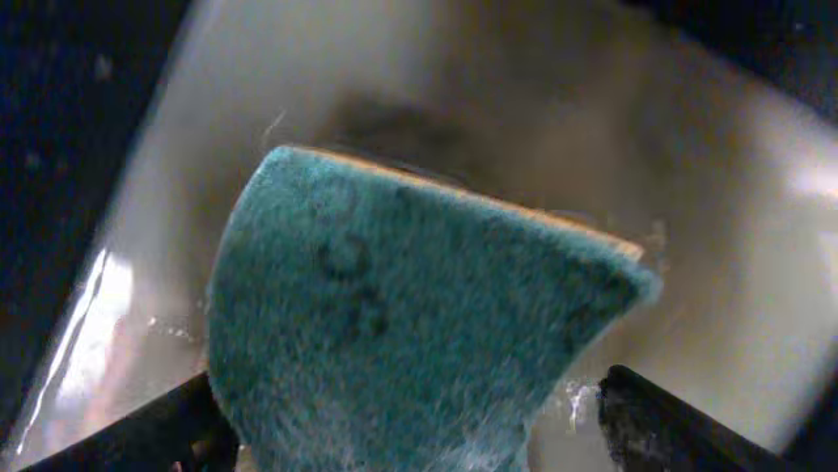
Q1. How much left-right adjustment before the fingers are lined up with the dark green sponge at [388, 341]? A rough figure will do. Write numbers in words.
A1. five millimetres left

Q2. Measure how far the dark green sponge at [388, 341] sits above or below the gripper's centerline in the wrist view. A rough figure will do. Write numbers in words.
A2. twenty-six millimetres up

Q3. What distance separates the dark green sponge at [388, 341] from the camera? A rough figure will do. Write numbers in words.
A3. seventy millimetres

